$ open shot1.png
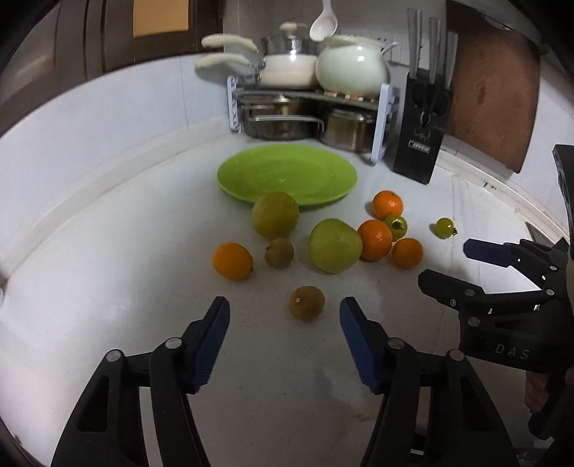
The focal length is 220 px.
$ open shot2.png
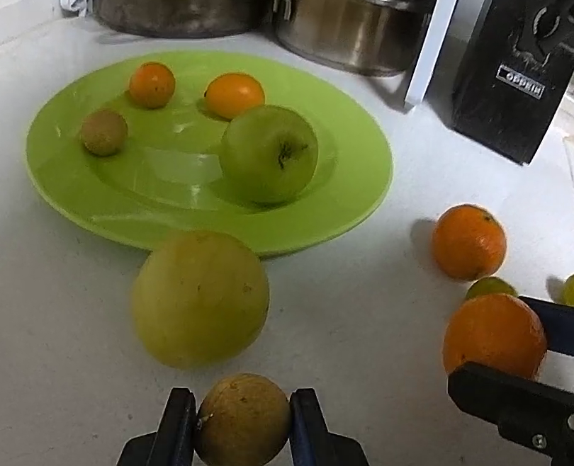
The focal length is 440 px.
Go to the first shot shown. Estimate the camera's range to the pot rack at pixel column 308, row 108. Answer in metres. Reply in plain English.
Depth: 0.452 meters.
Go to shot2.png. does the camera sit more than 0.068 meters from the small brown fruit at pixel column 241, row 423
yes
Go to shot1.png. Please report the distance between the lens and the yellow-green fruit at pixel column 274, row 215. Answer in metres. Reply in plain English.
Estimated at 0.217 meters.
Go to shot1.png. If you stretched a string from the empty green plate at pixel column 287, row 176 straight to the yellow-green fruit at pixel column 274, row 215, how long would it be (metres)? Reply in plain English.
Around 0.155 meters, point to point.
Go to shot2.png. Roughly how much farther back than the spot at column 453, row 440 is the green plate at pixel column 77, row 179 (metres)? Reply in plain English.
The green plate at pixel column 77, row 179 is 0.047 meters farther back.
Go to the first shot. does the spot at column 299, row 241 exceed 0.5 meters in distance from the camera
no
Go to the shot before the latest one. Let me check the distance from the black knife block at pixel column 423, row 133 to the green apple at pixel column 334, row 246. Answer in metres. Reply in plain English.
They're about 0.325 meters apart.
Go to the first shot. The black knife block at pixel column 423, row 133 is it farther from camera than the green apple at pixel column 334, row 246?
yes
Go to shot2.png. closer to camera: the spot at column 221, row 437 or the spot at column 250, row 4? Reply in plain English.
The spot at column 221, row 437 is in front.
